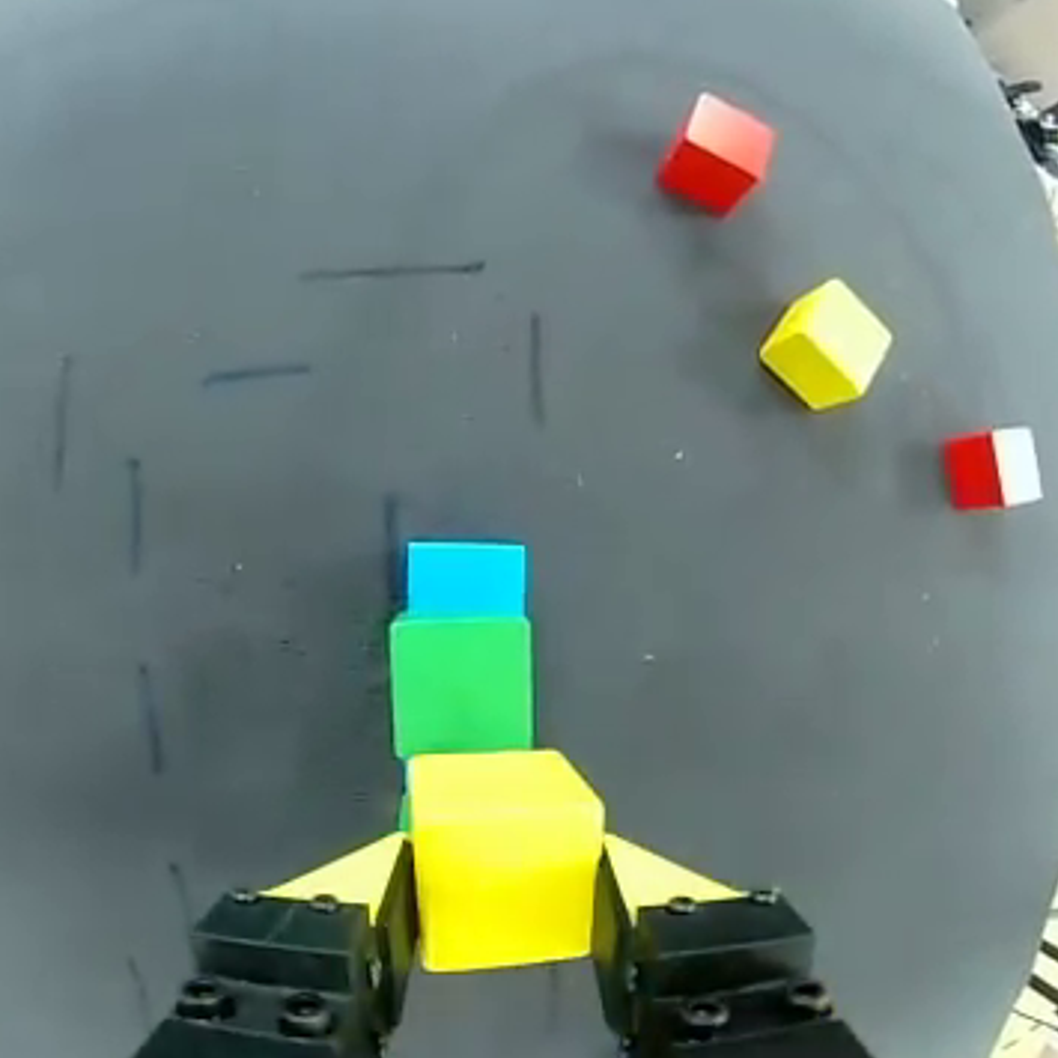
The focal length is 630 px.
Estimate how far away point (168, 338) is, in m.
0.17
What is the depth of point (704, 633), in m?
0.20
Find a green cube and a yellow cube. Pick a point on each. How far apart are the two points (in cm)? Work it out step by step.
Green cube: at (463, 669), depth ~ 13.1 cm
Yellow cube: at (511, 824), depth ~ 9.5 cm
Difference across the image ~ 2.3 cm
Depth difference = 13.1 - 9.5 = 3.6 cm
Total distance = sqrt(difference across the image**2 + depth difference**2) = sqrt(2.3**2 + 3.6**2) = 4.3 cm
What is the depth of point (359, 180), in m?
0.18
